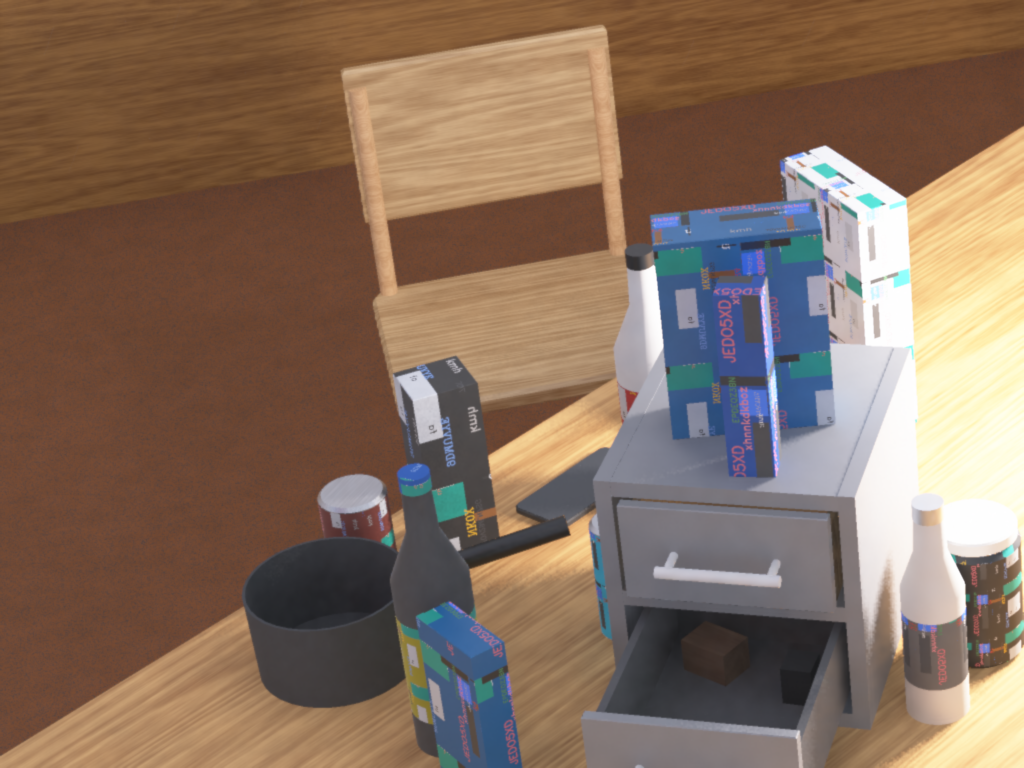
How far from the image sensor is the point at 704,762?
8.030 feet

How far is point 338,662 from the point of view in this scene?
2703 mm

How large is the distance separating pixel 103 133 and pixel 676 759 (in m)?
3.70

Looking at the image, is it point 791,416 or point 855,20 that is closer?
point 791,416

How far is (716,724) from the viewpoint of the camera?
2433mm

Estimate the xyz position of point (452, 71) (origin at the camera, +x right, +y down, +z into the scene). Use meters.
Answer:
(-0.093, -0.488, 4.275)

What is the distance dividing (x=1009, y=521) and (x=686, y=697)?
0.35 meters

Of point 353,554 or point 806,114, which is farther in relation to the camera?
point 806,114

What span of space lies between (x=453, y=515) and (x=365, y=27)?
313.1cm

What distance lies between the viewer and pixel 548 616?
2826 millimetres

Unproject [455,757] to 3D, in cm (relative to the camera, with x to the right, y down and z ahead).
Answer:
(-5.3, 34.8, 254.6)

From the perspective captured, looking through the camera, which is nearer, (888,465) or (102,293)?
(888,465)

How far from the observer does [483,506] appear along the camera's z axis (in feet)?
9.51

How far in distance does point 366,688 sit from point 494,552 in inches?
7.34

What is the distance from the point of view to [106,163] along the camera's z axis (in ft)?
19.47

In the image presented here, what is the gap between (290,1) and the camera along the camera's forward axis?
19.110 ft

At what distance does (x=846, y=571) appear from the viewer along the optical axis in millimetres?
2513
